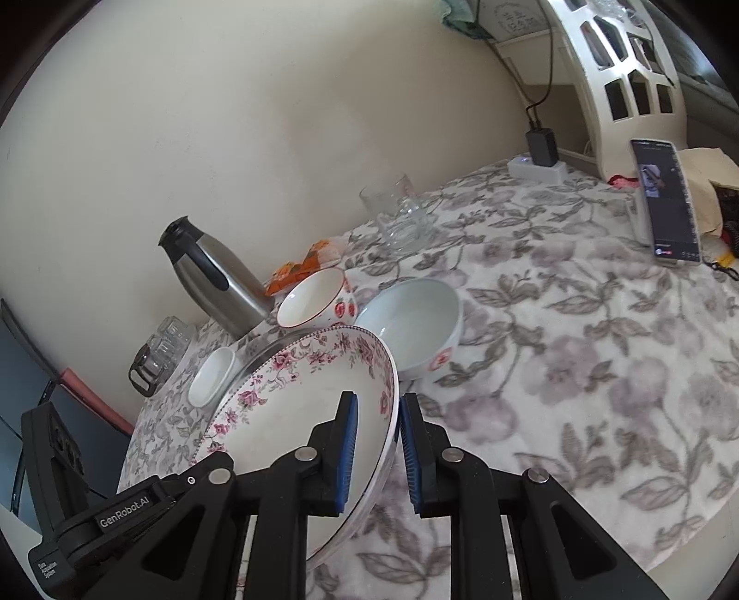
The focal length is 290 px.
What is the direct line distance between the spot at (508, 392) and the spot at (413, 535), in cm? ~14.1 cm
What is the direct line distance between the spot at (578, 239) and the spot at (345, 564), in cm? ~42.8 cm
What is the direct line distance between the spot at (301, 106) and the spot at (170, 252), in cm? ~40.0 cm
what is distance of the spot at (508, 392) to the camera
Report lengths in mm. ~218 mm
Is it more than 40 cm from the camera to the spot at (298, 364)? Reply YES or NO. NO
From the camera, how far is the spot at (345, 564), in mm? ~175 mm
